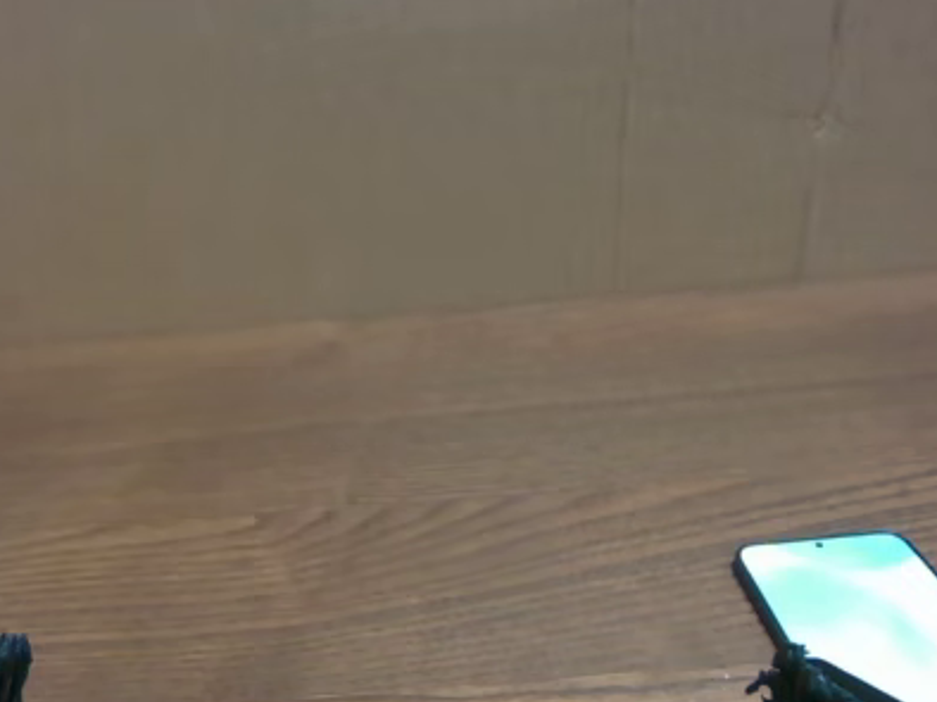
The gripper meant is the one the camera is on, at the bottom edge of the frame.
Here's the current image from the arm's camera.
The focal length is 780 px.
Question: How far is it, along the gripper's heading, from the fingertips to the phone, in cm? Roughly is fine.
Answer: Looks like 17 centimeters.

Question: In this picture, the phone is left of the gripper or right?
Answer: Right, no doubt.

